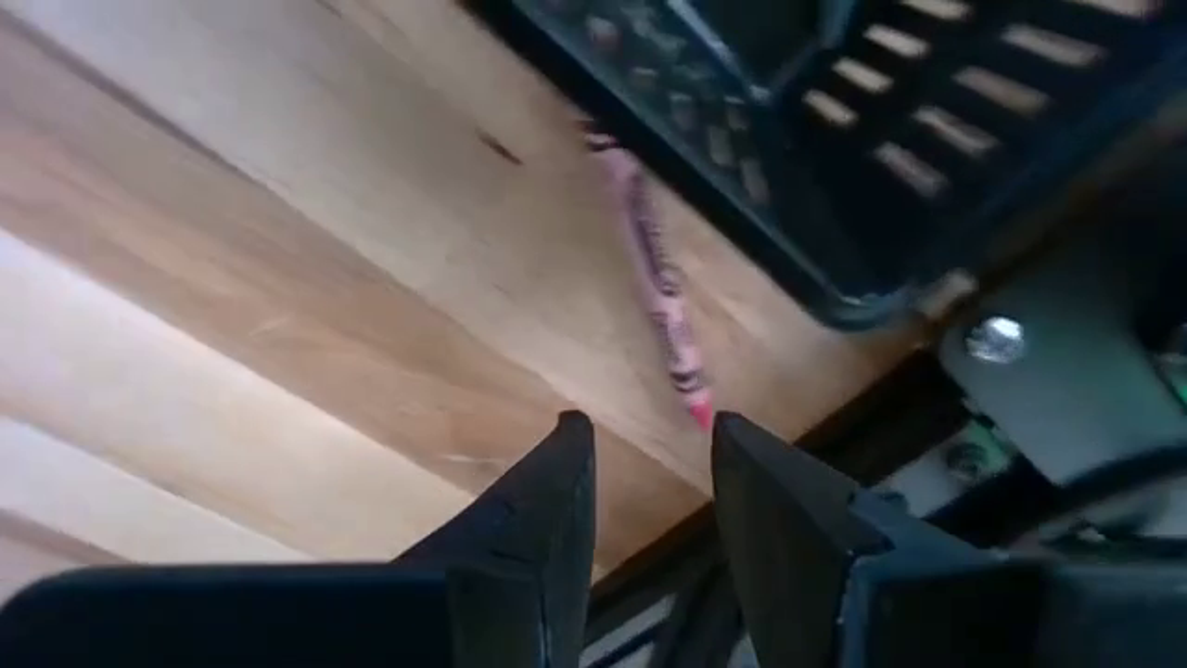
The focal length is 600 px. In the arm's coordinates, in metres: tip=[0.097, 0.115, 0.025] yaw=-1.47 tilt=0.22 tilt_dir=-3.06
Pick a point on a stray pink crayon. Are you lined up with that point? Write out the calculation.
Stray pink crayon: at (653, 299)
Where the gripper would land: (650, 323)
Offset right in the image ≈ 0.001 m
Offset up in the image ≈ 0.007 m
Image right, in the arm's axes = (cos(yaw), sin(yaw)) = (cos(-1.47), sin(-1.47)) = (0.101, -0.995)
Image up, in the arm's axes = (-sin(yaw), cos(yaw)) = (0.995, 0.101)
Move = offset right · image right + offset up · image up = 0.001 · (0.101, -0.995) + 0.007 · (0.995, 0.101) = (0.007, 0.000) m
New position = tip + move = (0.097, 0.115) + (0.007, 0.000) = (0.104, 0.115) m
Length of the move = √(0.007² + 0.000²) = 0.007 m
Lined up (within 0.02 m)? 0.007 < 0.02, so yes
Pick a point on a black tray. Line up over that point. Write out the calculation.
Black tray: at (872, 130)
Where the gripper would land: (650, 323)
Offset right in the image ≈ 0.031 m
Offset up in the image ≈ 0.051 m
Image right, in the arm's axes = (cos(yaw), sin(yaw)) = (cos(-1.47), sin(-1.47)) = (0.101, -0.995)
Image up, in the arm's axes = (-sin(yaw), cos(yaw)) = (0.995, 0.101)
Move = offset right · image right + offset up · image up = 0.031 · (0.101, -0.995) + 0.051 · (0.995, 0.101) = (0.054, -0.026) m
New position = tip + move = (0.097, 0.115) + (0.054, -0.026) = (0.151, 0.089) m
Length of the move = √(0.054² + (-0.026)²) = 0.060 m
Already lined up (within 0.02 m)? 0.060 ≥ 0.02, so no
